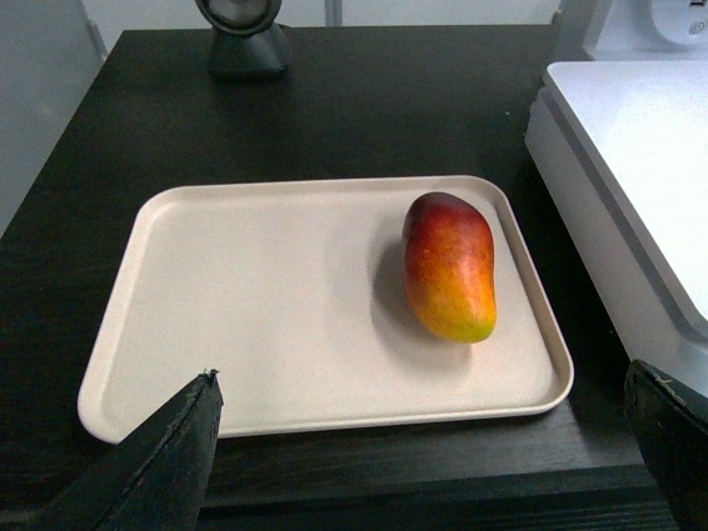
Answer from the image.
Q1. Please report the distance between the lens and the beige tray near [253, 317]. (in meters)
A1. 0.353 m.

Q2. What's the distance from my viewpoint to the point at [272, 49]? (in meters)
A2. 0.566 m.

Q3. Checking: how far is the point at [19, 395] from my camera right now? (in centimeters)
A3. 32.0 cm.

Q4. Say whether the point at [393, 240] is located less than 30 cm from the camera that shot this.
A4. No.

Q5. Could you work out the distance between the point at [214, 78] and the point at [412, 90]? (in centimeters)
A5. 22.5 cm.

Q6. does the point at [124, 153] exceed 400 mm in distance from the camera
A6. Yes.

